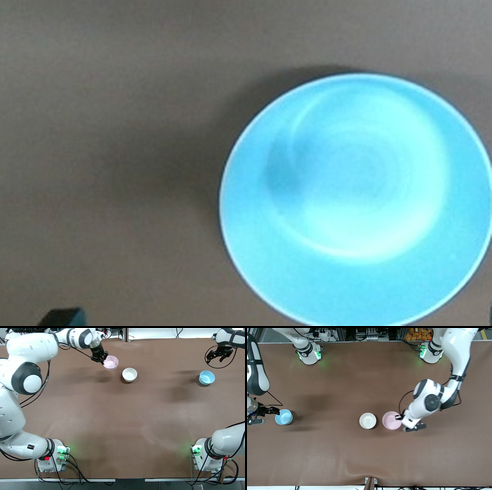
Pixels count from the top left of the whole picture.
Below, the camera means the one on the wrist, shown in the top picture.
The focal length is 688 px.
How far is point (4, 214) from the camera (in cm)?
34.6
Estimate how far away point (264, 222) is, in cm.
33.9
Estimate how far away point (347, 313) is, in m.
0.320
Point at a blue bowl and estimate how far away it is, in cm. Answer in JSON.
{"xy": [358, 196], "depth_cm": 34.4}
